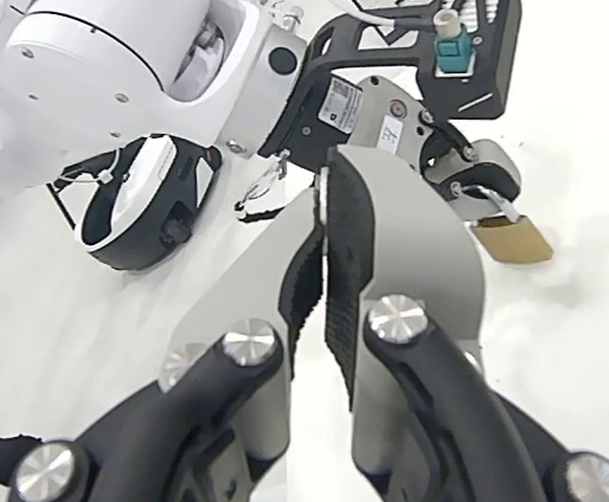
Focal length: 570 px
The distance between the camera and the point at (590, 197) comes out to 14.1 inches.
The distance between the camera and the point at (148, 355) comes out to 92.2 inches.
The distance between the camera and the padlock seen at (515, 238) comes out to 13.9 inches.
The distance between the camera and the point at (377, 90) comes out to 12.4 inches.
